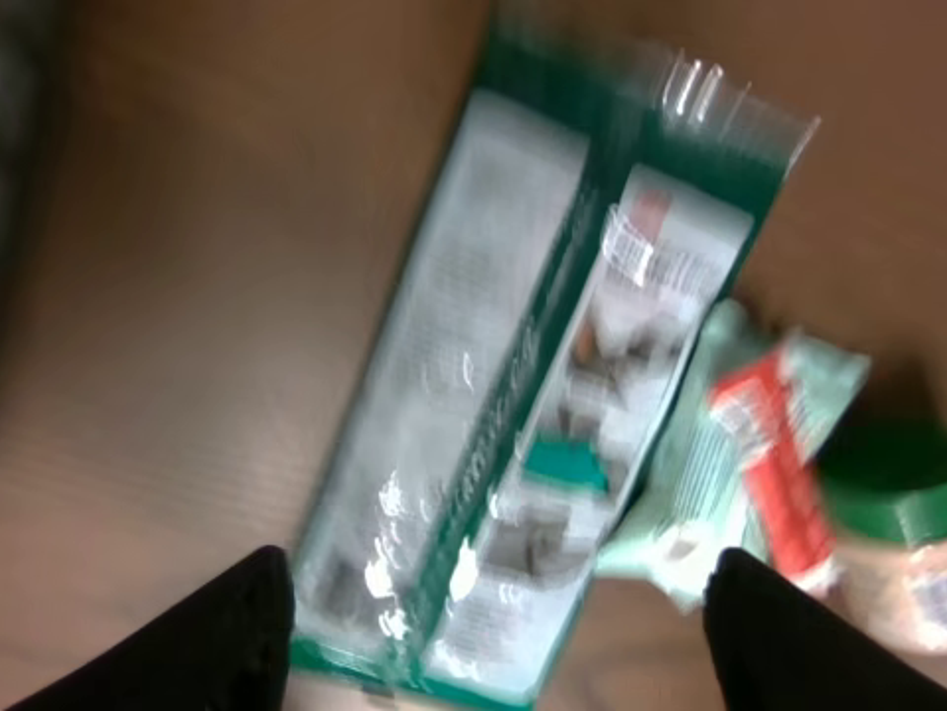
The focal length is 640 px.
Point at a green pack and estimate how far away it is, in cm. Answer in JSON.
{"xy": [614, 170], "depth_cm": 26.3}
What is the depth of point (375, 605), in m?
0.29
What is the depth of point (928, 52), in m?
0.28
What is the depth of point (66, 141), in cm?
24.7
